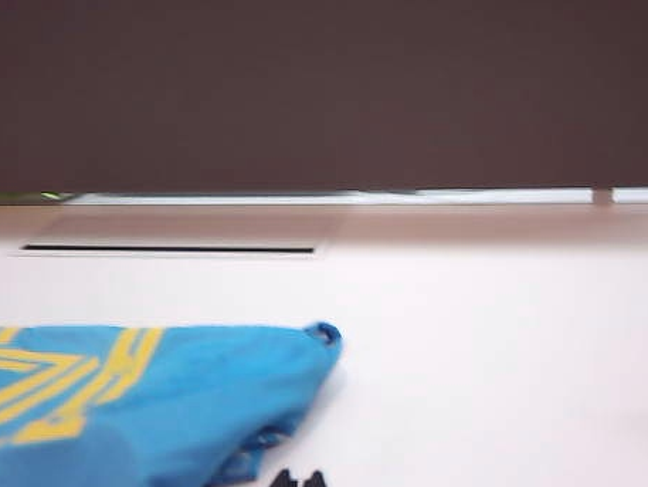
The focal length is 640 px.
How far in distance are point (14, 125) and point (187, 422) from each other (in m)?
0.62

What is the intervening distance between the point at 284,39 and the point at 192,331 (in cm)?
35.1

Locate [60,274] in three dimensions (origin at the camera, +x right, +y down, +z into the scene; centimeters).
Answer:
(-29.1, 3.5, 74.0)

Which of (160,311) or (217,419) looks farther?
(160,311)

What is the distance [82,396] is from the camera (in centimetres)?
51.0

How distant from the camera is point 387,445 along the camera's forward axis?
0.44 meters

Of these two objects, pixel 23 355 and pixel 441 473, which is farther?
pixel 23 355

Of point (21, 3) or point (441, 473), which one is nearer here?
point (441, 473)

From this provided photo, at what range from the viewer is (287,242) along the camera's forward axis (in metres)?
0.75

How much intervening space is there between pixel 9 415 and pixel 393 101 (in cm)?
48.7

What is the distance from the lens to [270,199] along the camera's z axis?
88.3 centimetres

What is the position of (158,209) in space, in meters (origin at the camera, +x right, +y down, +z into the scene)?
(-0.224, -0.046, 0.893)

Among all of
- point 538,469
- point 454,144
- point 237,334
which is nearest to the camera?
point 538,469

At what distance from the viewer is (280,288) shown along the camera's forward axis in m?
0.66

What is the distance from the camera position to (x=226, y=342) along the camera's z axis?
1.799ft

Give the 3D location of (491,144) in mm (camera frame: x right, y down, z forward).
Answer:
(192, -114, 730)

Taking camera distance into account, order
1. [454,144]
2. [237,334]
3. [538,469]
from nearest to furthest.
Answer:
[538,469] < [237,334] < [454,144]

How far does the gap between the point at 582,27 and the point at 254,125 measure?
0.39 meters

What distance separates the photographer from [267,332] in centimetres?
55.4

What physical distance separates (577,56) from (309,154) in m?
0.32

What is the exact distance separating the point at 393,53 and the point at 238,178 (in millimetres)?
257

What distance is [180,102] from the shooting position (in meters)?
0.80

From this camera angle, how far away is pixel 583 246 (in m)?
0.66
